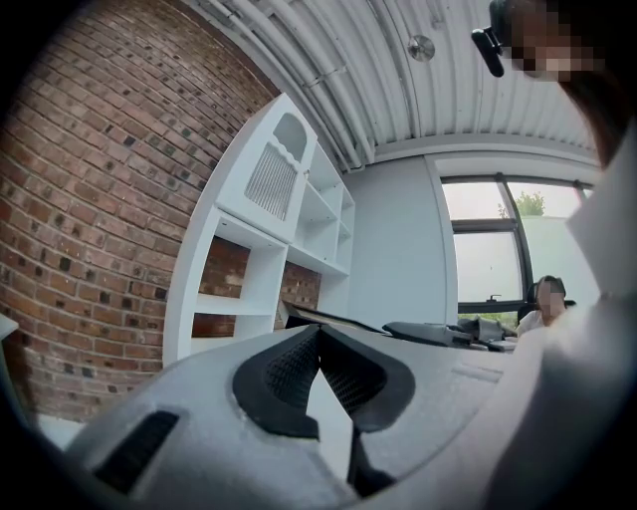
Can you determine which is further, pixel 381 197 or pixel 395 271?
pixel 381 197

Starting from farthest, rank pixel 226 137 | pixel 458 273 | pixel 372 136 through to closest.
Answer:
pixel 372 136
pixel 458 273
pixel 226 137

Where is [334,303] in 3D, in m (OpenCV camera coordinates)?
(0.120, 0.388, 1.122)

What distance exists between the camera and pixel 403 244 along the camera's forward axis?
1.273 metres

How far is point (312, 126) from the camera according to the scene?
1178mm

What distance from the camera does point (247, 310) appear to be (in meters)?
0.400

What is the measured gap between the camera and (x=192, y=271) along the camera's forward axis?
281mm

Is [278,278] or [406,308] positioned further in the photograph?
[406,308]

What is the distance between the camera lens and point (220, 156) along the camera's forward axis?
570 millimetres

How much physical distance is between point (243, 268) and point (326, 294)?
694mm

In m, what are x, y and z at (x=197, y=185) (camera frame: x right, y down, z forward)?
(-0.515, -0.286, 0.501)

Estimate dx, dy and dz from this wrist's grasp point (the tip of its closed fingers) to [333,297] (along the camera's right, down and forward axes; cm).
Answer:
(10.5, 29.2, 103.2)

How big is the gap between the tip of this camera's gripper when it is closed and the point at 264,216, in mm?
415

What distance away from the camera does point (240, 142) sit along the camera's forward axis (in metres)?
0.425

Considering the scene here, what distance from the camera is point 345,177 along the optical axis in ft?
6.002

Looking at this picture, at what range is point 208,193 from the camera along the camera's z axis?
0.398 m

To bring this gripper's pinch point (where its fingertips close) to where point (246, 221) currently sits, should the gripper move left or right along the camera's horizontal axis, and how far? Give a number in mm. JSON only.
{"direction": "left", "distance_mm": 218}

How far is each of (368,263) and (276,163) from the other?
1161 mm

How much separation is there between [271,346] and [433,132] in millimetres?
2315

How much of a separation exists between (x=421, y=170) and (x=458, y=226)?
74.7cm

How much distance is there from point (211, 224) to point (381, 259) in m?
1.320

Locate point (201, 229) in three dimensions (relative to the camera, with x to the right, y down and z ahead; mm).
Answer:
(-288, -58, 310)

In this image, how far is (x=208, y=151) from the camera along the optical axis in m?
0.516

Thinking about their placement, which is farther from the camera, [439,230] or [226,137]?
[439,230]

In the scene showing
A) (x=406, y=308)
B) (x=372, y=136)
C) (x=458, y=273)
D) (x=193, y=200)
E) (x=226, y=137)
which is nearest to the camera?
(x=193, y=200)

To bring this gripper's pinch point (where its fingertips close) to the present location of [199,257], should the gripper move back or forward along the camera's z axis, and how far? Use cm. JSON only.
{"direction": "forward", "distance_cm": 18.7}

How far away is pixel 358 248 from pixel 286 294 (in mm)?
849
